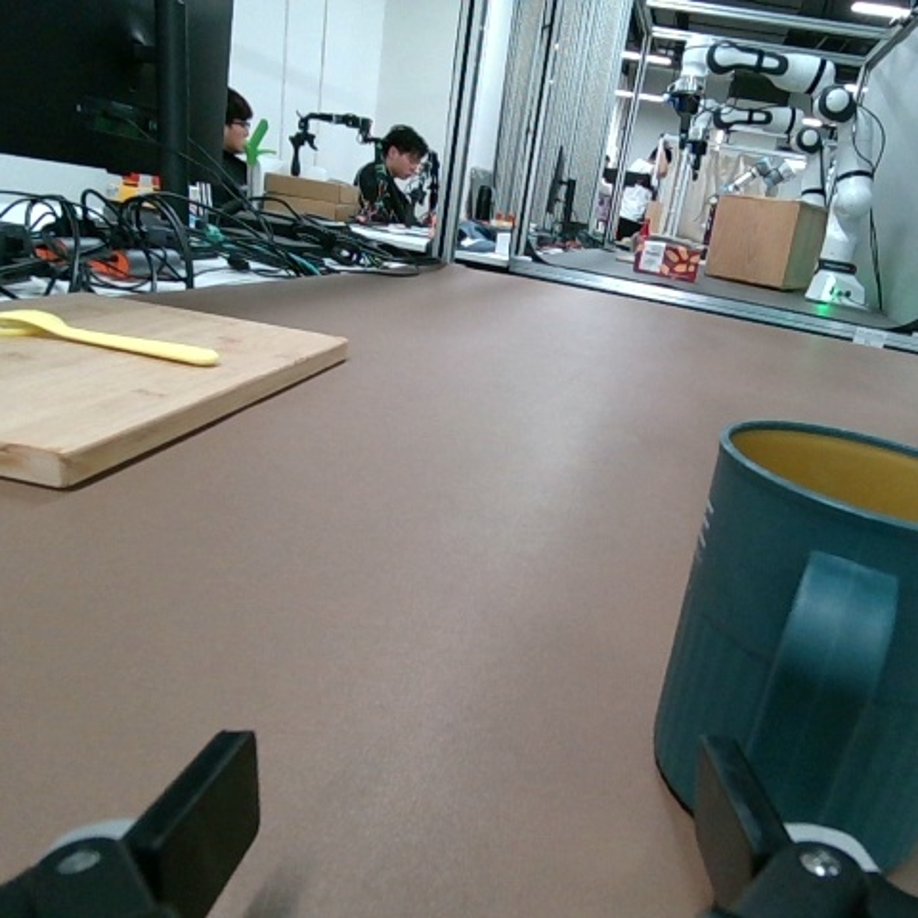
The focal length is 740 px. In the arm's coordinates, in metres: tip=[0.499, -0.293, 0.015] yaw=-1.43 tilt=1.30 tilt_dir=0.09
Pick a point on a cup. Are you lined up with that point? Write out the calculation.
Cup: pixel (867, 568)
Spot straight below the gripper: (466, 834)
Error right in the picture ~ 0.073 m
Error up in the picture ~ 0.002 m
Picture right, in the arm's axes = (cos(yaw), sin(yaw)) = (cos(-1.43), sin(-1.43)) = (0.140, -0.990)
Picture up, in the arm's axes = (-sin(yaw), cos(yaw)) = (0.990, 0.140)
Move = error right * picture right + error up * picture up = 0.073 * (0.140, -0.990) + 0.002 * (0.990, 0.140) = (0.012, -0.072) m
Goal = tip + move = (0.499, -0.293) + (0.012, -0.072) = (0.511, -0.365) m
Length of the move = sqrt(0.012**2 + (-0.072)**2) = 0.073 m
Lined up (within 0.02 m)? 0.073 >= 0.02, so no
